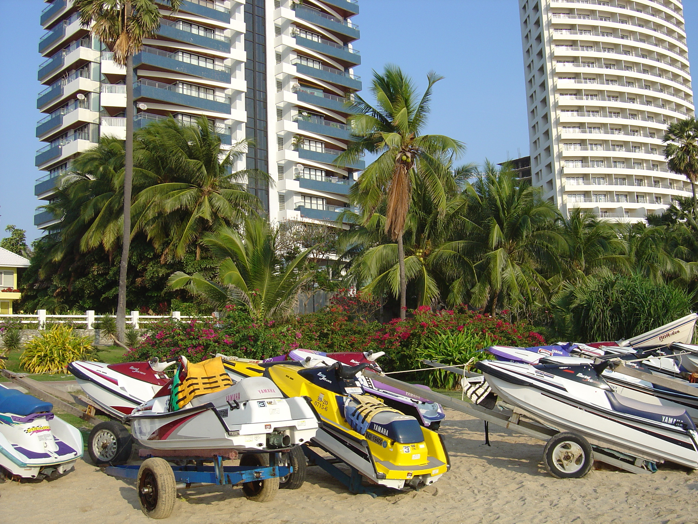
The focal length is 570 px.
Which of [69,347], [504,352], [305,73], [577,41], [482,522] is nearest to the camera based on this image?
[482,522]

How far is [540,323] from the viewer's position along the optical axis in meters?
26.0

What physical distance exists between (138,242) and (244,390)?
27240mm

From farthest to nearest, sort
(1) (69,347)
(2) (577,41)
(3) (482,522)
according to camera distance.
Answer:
(2) (577,41)
(1) (69,347)
(3) (482,522)

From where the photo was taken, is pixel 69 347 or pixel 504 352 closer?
pixel 504 352

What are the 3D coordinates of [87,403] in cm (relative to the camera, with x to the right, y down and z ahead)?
(-406, 219, 889)

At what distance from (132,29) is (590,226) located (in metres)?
23.4

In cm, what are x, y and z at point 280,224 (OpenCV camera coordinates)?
(-427, -233, 3581)

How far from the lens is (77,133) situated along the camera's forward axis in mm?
43562

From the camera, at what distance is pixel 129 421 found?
274 inches

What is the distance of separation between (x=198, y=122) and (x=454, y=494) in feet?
83.9

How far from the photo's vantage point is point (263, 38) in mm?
52438

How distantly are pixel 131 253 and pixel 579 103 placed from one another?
192 feet

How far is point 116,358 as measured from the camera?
1772cm

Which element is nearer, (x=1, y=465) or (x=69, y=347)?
(x=1, y=465)

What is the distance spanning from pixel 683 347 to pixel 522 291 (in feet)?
48.8

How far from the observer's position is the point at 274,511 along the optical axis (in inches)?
236

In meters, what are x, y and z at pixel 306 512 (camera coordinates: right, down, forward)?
(-0.44, 2.60, 5.95)

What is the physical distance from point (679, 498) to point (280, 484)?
4436 mm

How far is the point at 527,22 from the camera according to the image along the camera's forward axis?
75500 mm

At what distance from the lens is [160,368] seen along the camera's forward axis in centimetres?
743

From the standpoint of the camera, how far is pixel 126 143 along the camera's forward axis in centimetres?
2122

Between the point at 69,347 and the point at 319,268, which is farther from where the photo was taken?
the point at 319,268
